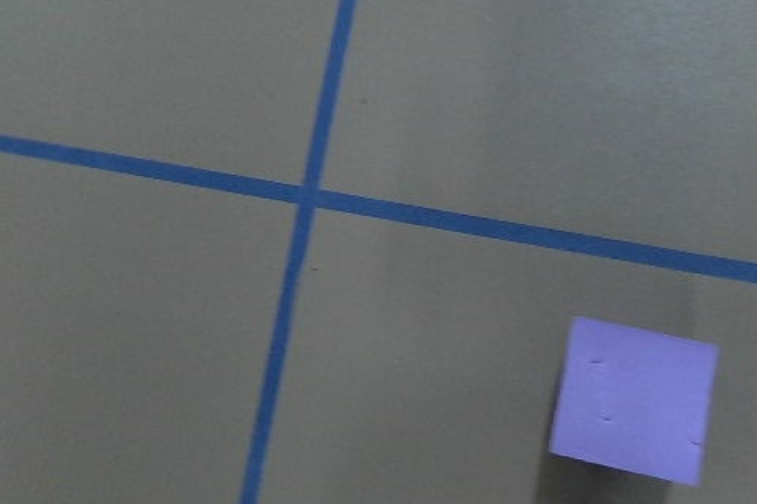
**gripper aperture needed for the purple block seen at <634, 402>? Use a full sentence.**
The real-world width of the purple block seen at <634, 402> is close to 6 centimetres.

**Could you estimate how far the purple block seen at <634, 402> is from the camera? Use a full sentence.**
The range from the camera to the purple block seen at <634, 402> is 31 centimetres.

